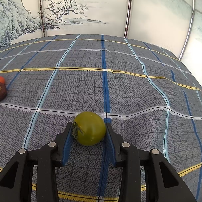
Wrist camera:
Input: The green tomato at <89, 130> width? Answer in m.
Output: Best guess: 0.038 m.
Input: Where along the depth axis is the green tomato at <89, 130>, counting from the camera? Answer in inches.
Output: I'd estimate 3.9 in.
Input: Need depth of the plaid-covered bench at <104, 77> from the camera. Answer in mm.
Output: The plaid-covered bench at <104, 77> sits about 192 mm away.
